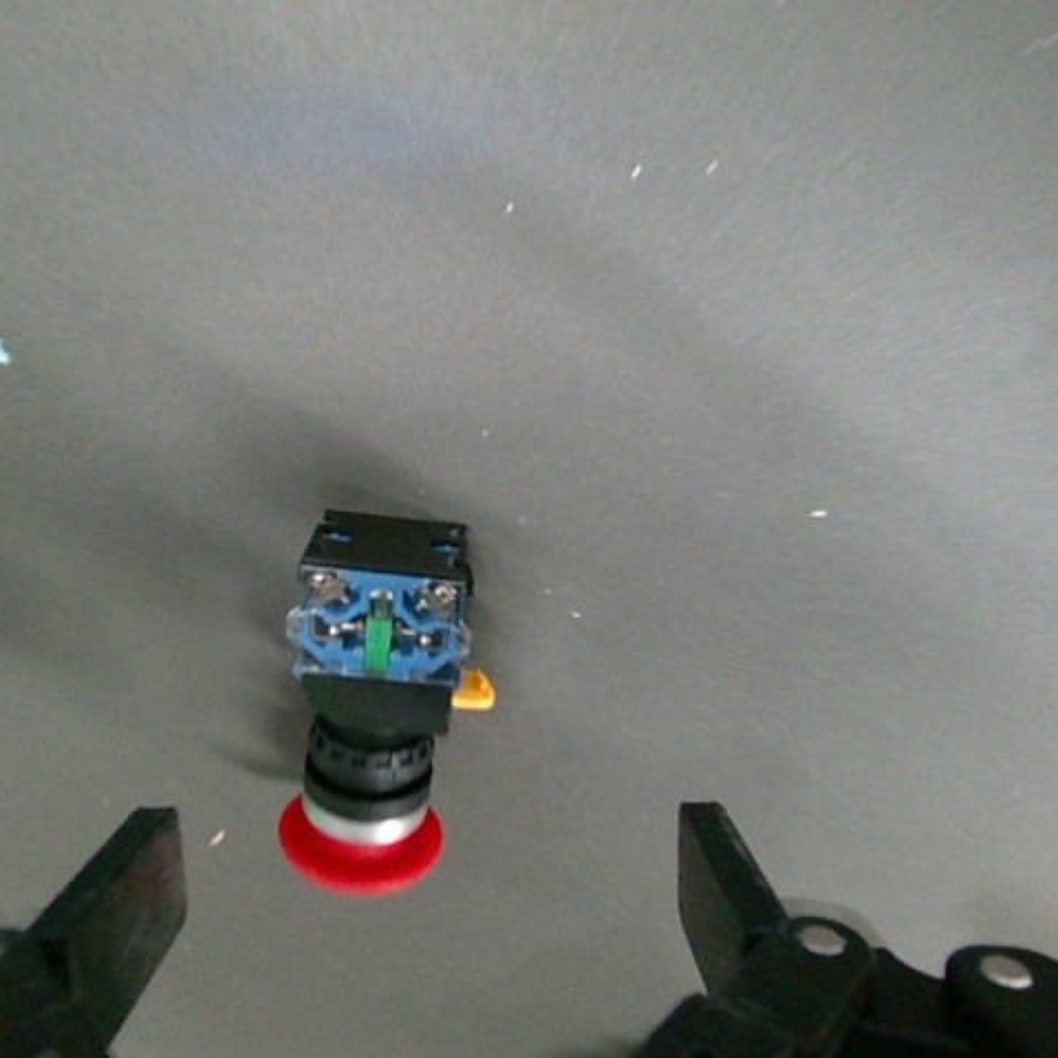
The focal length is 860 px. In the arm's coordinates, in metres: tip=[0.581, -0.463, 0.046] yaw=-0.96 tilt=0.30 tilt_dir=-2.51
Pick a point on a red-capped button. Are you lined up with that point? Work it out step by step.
Red-capped button: pixel (375, 693)
Where the gripper would land: (440, 758)
Gap right in the picture ≈ -0.012 m
Gap up in the picture ≈ 0.023 m
Picture right, in the arm's axes = (cos(yaw), sin(yaw)) = (cos(-0.96), sin(-0.96)) = (0.574, -0.819)
Picture up, in the arm's axes = (-sin(yaw), cos(yaw)) = (0.819, 0.574)
Move = gap right · picture right + gap up · picture up = -0.012 · (0.574, -0.819) + 0.023 · (0.819, 0.574) = (0.012, 0.023) m
Target = tip + move = (0.581, -0.463) + (0.012, 0.023) = (0.593, -0.440) m
Distance to move = √(0.012² + 0.023²) = 0.026 m
Lined up (within 0.02 m)? 0.026 ≥ 0.02, so no
